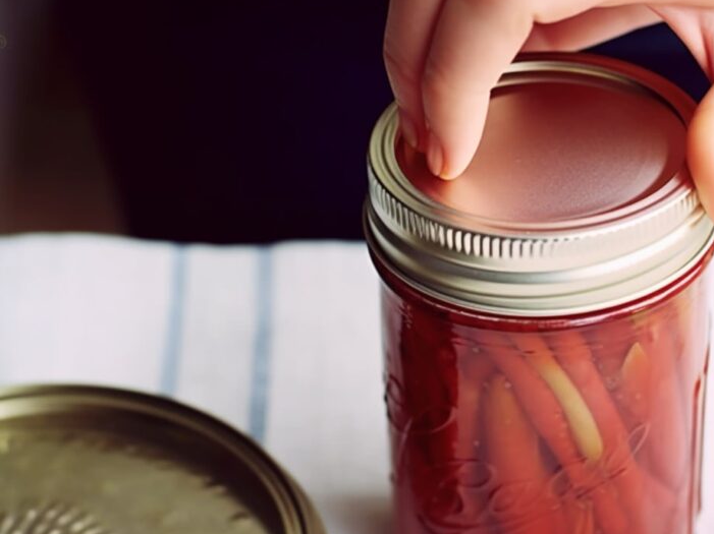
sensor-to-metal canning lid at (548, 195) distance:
45.0 centimetres
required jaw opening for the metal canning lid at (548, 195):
6.8 centimetres
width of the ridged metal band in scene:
7.1 centimetres
